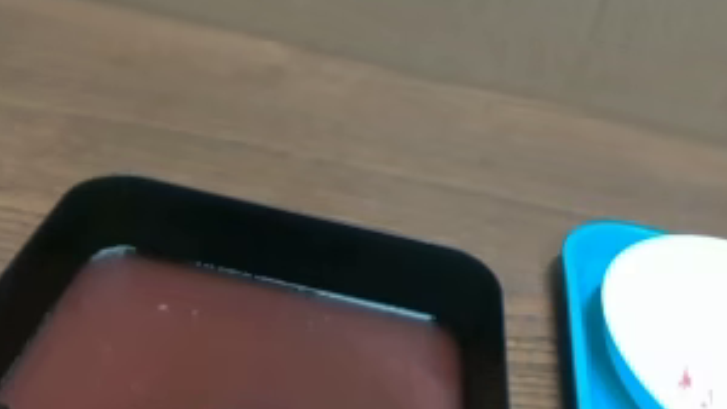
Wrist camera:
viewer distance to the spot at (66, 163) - 0.422 m
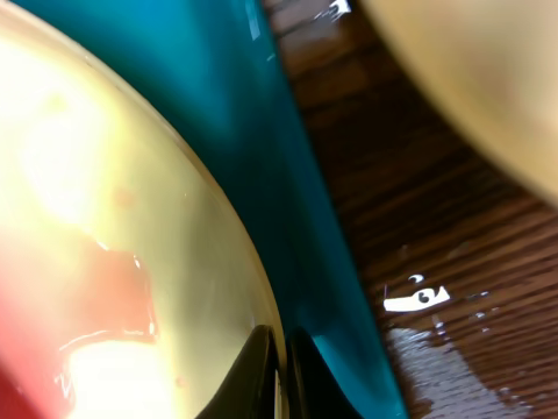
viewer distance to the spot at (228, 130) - 0.086 m
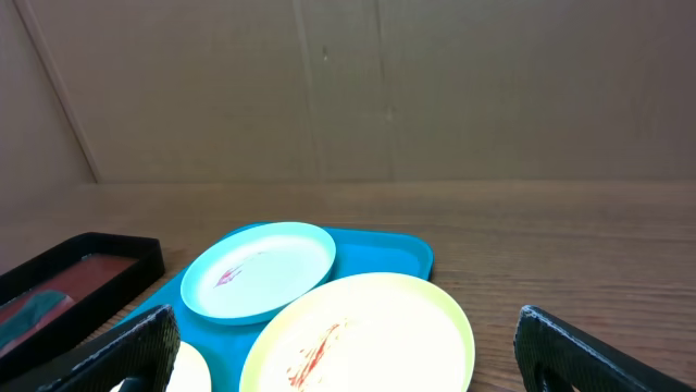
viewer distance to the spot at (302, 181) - 0.736 m
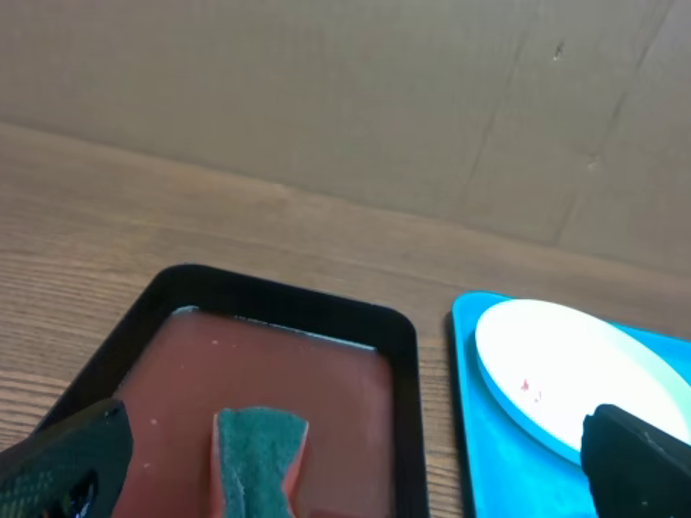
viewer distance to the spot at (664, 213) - 0.624 m
